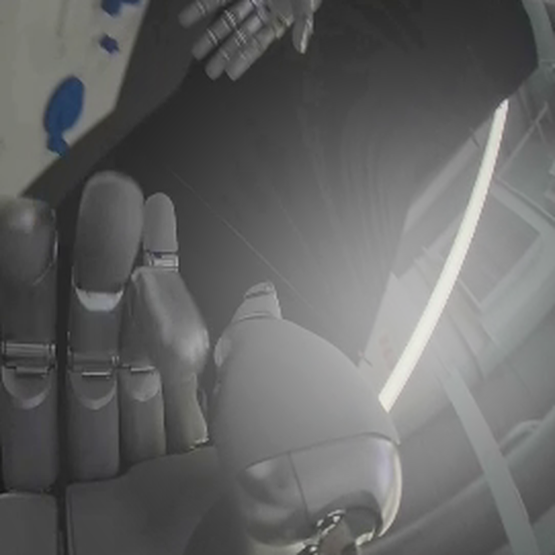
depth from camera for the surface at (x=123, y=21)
~26.9 centimetres
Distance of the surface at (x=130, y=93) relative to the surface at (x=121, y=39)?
~16.4 centimetres
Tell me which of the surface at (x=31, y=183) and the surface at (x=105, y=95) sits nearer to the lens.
the surface at (x=31, y=183)
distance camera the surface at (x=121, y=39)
~29.4 centimetres
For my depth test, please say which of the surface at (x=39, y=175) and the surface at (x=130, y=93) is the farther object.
the surface at (x=130, y=93)
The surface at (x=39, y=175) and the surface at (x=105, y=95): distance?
~15.5 centimetres
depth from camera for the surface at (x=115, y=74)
~34.5 centimetres
